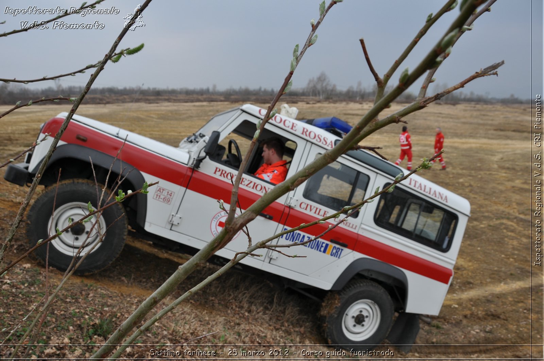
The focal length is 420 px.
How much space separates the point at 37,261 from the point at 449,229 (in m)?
4.76

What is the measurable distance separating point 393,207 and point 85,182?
3.42 meters

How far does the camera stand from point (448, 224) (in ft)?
17.3

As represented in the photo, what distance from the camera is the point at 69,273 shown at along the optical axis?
1.67 meters

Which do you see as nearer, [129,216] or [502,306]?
[129,216]

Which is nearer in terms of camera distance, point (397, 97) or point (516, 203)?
point (397, 97)

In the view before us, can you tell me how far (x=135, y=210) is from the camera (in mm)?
4648

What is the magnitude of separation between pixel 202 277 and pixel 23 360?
3333 millimetres

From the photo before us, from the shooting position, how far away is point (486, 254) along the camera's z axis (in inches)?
390

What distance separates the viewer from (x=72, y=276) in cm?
442

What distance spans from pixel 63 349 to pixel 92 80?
102 inches

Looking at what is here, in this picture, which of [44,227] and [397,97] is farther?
[44,227]

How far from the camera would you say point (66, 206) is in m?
4.21

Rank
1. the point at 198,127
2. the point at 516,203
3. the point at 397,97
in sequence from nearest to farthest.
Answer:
the point at 397,97, the point at 516,203, the point at 198,127

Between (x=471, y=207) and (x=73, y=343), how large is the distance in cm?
1301

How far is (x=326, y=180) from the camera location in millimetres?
4750

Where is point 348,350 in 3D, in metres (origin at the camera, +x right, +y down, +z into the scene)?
(0.94, 2.07, 5.14)

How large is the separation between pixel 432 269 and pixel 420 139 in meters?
25.4

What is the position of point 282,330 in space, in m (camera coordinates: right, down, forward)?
(0.12, 1.79, 5.04)

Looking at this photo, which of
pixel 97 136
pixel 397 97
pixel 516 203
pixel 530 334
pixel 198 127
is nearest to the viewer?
pixel 397 97

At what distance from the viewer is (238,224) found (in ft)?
3.62

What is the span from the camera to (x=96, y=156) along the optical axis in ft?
13.9

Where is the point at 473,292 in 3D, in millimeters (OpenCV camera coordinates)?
(3792, 2118, 7938)
